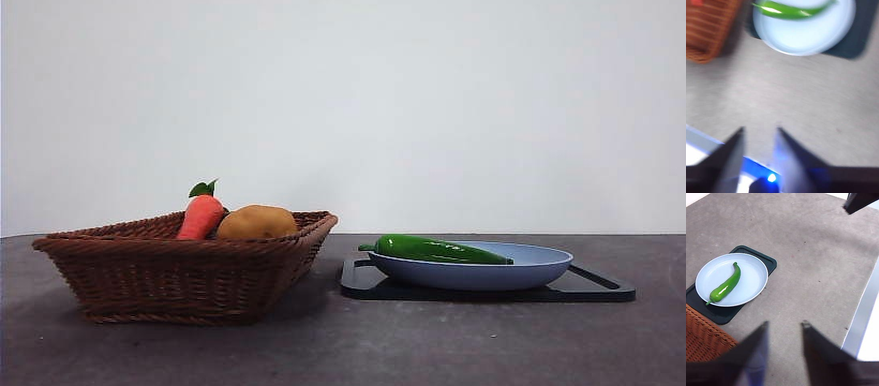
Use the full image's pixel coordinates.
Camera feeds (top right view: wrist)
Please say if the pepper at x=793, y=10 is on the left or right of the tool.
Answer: Right.
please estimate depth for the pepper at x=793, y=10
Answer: About 15.2 in.
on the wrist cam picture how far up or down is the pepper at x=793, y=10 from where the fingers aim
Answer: Up 4.0 in.
